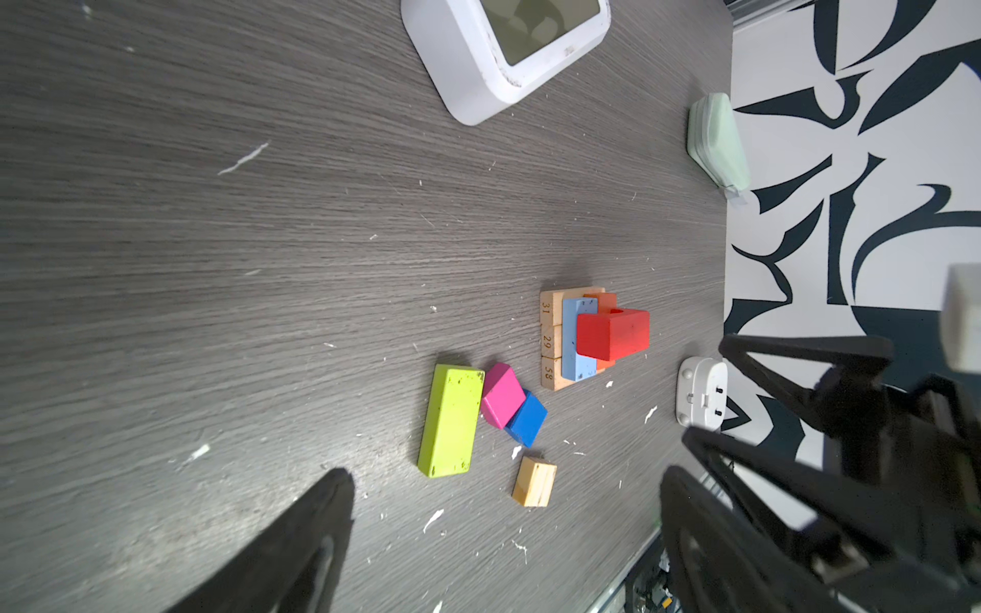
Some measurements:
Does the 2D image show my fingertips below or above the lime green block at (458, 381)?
In the 2D image, the fingertips are below the lime green block at (458, 381).
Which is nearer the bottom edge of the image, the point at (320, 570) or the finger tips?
The point at (320, 570) is nearer the bottom of the image than the finger tips.
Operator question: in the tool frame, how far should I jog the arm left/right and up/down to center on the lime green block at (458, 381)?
Go 2.4 cm left and 5.2 cm down.
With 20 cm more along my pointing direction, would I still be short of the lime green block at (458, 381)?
no
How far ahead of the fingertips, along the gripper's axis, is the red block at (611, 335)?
14.7 cm from the fingertips.
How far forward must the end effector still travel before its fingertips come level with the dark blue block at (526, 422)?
Around 12.5 cm forward.
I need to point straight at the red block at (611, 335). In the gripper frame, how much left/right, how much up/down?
The sideways and vertical offset from the gripper's axis to the red block at (611, 335) is 8.3 cm right and 4.9 cm down.
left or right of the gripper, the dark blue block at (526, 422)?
Confirmed: right.
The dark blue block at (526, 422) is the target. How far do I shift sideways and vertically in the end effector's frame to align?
The gripper should go 2.1 cm right and 10.6 cm down.
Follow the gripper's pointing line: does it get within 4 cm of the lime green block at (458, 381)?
no
